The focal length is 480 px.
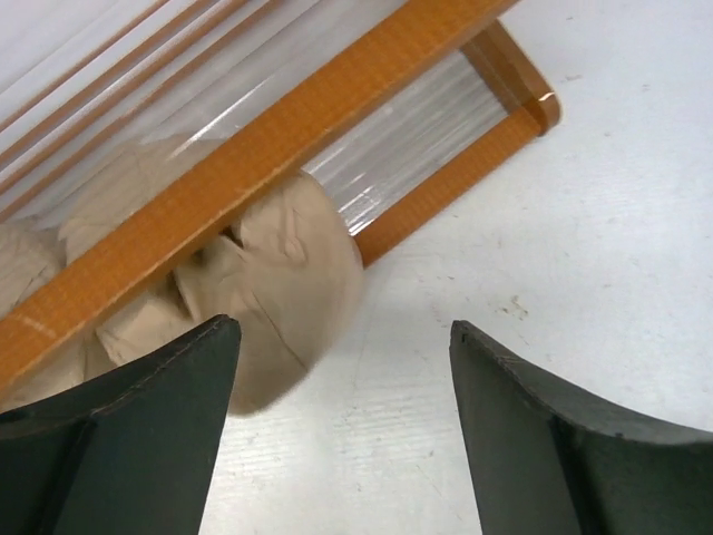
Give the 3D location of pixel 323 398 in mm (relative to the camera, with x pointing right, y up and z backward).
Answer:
(-21, -85, -310)

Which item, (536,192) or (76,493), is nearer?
(76,493)

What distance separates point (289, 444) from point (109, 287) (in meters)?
0.197

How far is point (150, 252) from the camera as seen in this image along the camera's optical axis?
0.492 feet

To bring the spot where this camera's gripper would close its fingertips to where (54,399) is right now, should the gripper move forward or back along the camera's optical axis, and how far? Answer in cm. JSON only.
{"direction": "back", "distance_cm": 6.7}

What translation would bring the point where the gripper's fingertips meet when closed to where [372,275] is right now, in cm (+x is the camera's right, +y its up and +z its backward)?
(1.5, 1.3, -16.1)

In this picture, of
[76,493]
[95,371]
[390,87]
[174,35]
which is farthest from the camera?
[174,35]

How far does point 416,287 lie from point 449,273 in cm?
2.3

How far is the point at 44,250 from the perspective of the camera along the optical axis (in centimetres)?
17.6

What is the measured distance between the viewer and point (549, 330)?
1.014 ft

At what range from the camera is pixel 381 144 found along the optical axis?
30.7 cm

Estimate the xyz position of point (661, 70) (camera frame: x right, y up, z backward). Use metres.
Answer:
(0.196, 0.126, -0.308)

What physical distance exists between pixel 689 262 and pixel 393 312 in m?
0.194

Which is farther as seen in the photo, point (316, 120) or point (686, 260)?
point (686, 260)

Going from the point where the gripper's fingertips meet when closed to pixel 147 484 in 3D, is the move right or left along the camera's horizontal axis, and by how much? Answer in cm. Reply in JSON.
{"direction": "left", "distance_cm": 3.4}

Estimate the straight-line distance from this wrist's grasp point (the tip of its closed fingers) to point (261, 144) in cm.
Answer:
6.3

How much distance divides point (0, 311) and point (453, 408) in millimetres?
247

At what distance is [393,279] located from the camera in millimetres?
310

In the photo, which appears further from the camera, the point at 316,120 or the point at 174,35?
the point at 174,35

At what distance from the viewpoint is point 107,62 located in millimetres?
305

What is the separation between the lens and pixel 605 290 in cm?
30.9

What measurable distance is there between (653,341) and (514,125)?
0.167m

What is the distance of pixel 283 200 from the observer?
168 mm

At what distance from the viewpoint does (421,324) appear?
31.0 centimetres

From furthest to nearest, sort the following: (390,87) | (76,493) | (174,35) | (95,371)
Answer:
(174,35), (95,371), (390,87), (76,493)

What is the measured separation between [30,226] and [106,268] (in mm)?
64

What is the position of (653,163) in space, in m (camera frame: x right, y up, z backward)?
(0.191, 0.067, -0.308)
